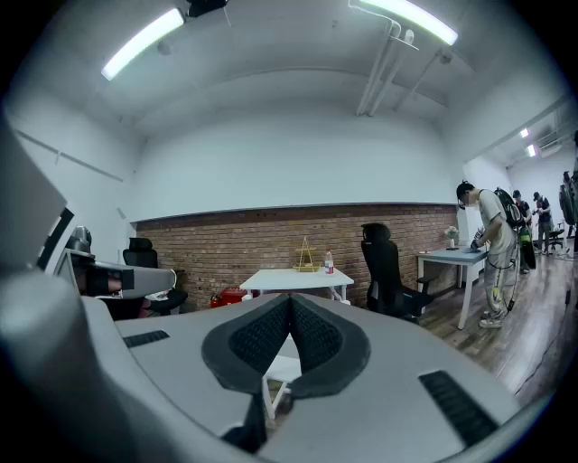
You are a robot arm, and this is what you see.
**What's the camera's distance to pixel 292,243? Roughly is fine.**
Approximately 151 centimeters.

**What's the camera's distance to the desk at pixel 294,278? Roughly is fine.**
Approximately 106 centimeters.

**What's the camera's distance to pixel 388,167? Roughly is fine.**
Approximately 143 centimeters.

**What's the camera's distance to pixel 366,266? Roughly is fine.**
Approximately 144 centimeters.

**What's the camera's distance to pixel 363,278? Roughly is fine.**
Approximately 142 centimeters.

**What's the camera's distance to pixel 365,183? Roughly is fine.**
Approximately 142 centimeters.

